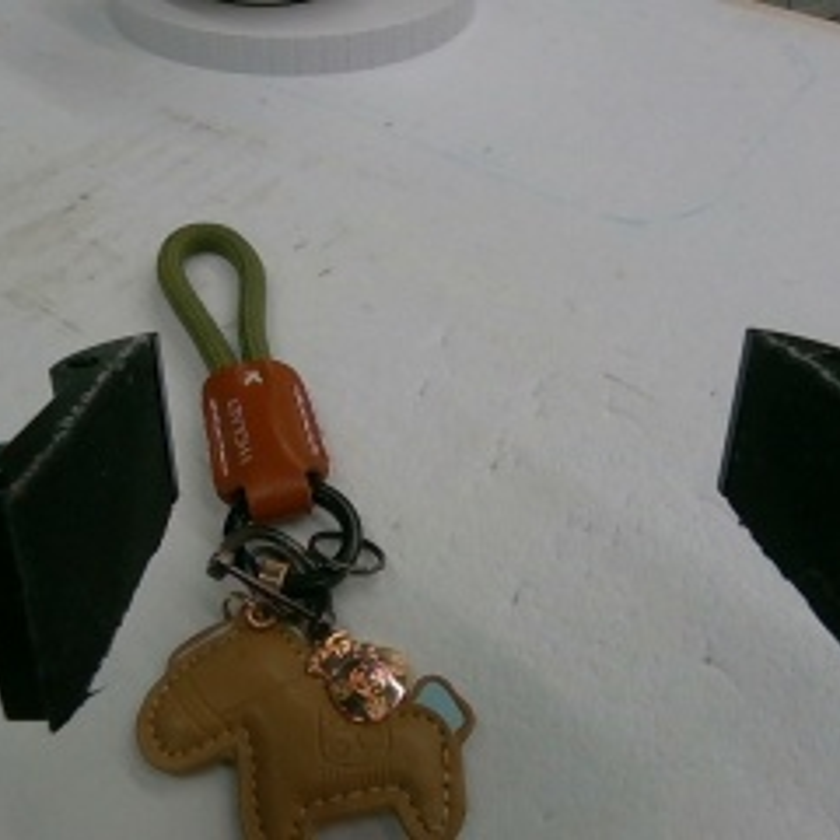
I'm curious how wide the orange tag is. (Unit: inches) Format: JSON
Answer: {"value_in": 0.9}
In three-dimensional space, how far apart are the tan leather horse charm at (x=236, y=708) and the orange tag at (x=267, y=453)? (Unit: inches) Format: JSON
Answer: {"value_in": 2.0}
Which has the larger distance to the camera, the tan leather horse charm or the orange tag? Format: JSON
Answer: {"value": "orange tag"}
